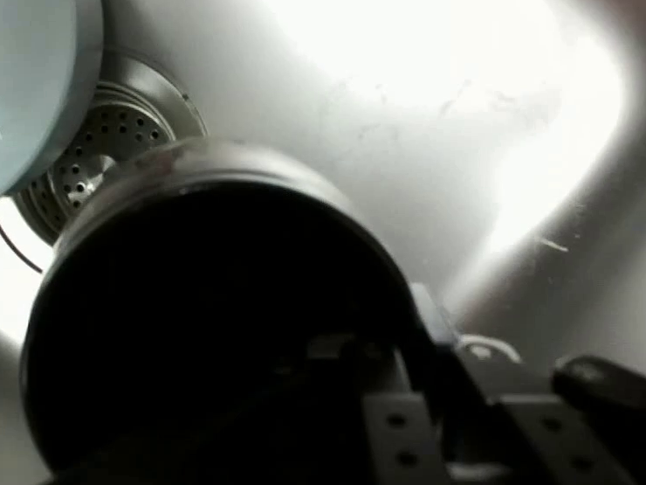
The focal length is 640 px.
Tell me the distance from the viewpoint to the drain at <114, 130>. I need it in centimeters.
29.8
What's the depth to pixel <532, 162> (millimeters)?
289
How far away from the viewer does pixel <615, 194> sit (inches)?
11.2
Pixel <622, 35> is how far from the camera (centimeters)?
28.0
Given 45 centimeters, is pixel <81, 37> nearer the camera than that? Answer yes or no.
Yes
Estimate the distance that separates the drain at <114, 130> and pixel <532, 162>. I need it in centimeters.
19.0
